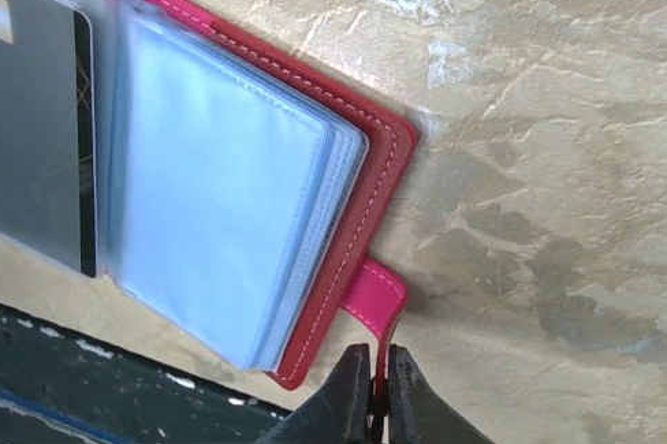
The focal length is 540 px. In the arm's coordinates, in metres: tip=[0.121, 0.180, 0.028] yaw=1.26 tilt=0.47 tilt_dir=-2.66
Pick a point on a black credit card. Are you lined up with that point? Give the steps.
Black credit card: pixel (14, 45)
Going straight down, the gripper lands at: (398, 326)
Offset right in the image ≈ -0.102 m
Offset up in the image ≈ 0.075 m
Image right, in the arm's axes = (cos(yaw), sin(yaw)) = (cos(1.26), sin(1.26)) = (0.306, 0.952)
Image up, in the arm's axes = (-sin(yaw), cos(yaw)) = (-0.952, 0.306)
Move = offset right × image right + offset up × image up = -0.102 × (0.306, 0.952) + 0.075 × (-0.952, 0.306) = (-0.103, -0.074) m
Target = tip + move = (0.121, 0.180) + (-0.103, -0.074) = (0.018, 0.106) m
Distance to move = √((-0.103)² + (-0.074)²) = 0.127 m
Lined up (within 0.02 m)? 0.127 ≥ 0.02, so no
